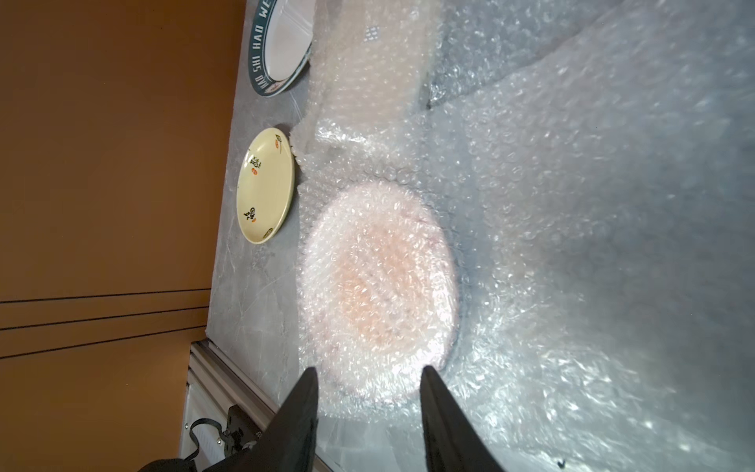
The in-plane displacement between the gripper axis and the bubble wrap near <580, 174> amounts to 12.1 cm right and 4.7 cm up.
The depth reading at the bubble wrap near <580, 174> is 15.3 cm.
